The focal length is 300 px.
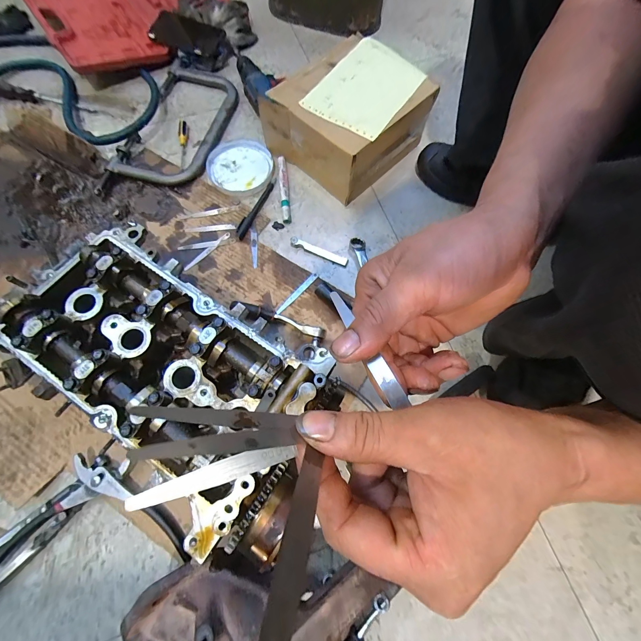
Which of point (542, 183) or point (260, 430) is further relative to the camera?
point (542, 183)

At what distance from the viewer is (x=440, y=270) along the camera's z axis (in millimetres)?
148

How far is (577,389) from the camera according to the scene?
0.393 metres

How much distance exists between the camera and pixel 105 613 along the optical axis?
35.8 cm

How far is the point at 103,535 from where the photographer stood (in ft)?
1.263

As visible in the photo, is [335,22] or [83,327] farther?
[335,22]

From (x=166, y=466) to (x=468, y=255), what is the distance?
321mm

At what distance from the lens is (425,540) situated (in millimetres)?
110

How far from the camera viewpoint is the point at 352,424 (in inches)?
5.31

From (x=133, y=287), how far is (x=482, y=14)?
521 millimetres

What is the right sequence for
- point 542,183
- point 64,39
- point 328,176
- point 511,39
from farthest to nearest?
point 64,39
point 328,176
point 511,39
point 542,183

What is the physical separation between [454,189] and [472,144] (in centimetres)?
8.1

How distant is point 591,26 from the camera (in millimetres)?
210

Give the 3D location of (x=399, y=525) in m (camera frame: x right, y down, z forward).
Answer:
(0.032, 0.083, 0.119)

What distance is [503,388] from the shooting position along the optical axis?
416mm

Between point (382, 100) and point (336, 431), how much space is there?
540 millimetres

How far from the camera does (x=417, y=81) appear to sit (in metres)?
0.490

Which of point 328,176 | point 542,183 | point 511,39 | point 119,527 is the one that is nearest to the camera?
point 542,183

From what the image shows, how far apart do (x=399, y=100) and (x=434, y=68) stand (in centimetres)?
31.9

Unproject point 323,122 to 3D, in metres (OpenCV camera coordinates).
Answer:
(0.004, -0.314, 0.468)

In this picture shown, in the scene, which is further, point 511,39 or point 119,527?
point 119,527

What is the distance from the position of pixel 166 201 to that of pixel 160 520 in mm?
505

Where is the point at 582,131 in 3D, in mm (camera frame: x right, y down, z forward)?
(168, -121, 190)
